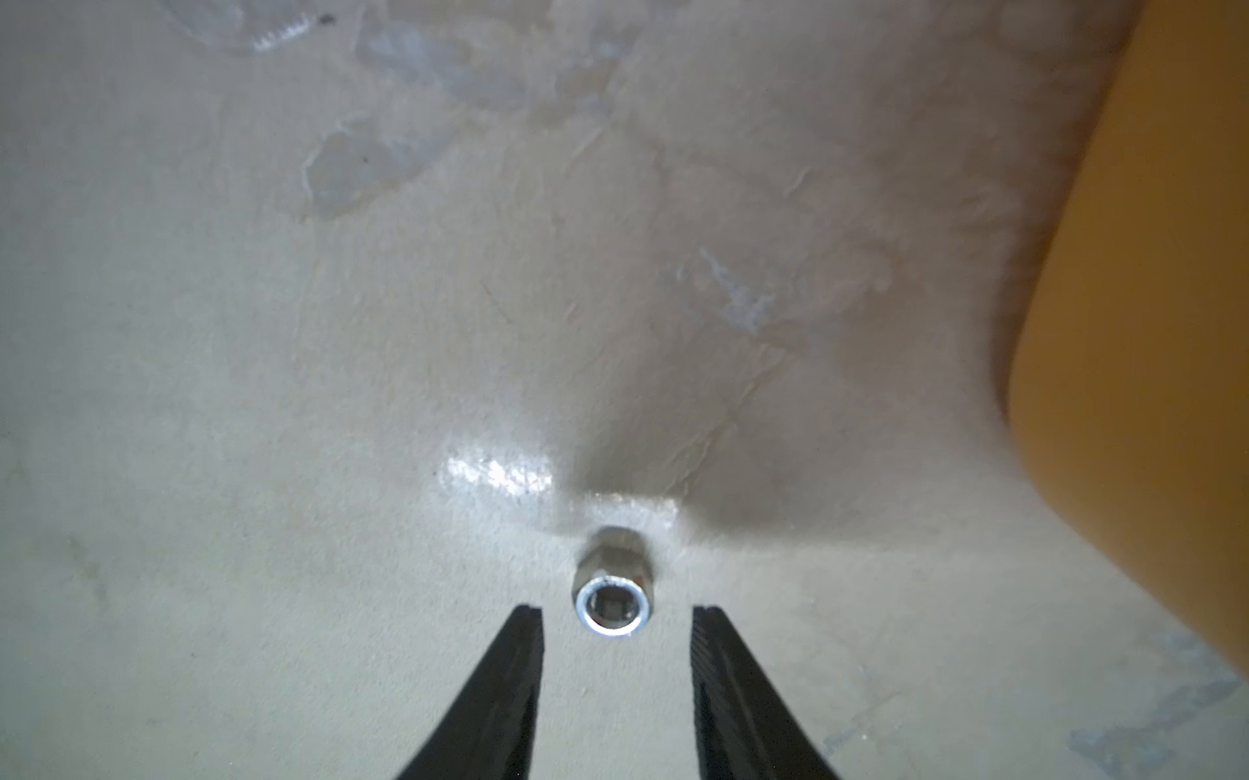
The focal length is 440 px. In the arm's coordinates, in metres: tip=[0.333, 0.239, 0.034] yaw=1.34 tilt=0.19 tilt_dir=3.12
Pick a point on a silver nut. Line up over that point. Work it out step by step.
Silver nut: at (613, 572)
Going straight down, the gripper lands at: (622, 584)
Error right in the picture ≈ -0.002 m
Error up in the picture ≈ 0.004 m
Picture right, in the arm's axes = (cos(yaw), sin(yaw)) = (cos(1.34), sin(1.34)) = (0.229, 0.973)
Picture up, in the arm's axes = (-sin(yaw), cos(yaw)) = (-0.973, 0.229)
Move = error right * picture right + error up * picture up = -0.002 * (0.229, 0.973) + 0.004 * (-0.973, 0.229) = (-0.004, -0.001) m
New position = tip + move = (0.333, 0.239) + (-0.004, -0.001) = (0.329, 0.238) m
Distance to move = sqrt((-0.004)^2 + (-0.001)^2) = 0.004 m
Already lined up (within 0.02 m)? 0.004 < 0.02, so yes
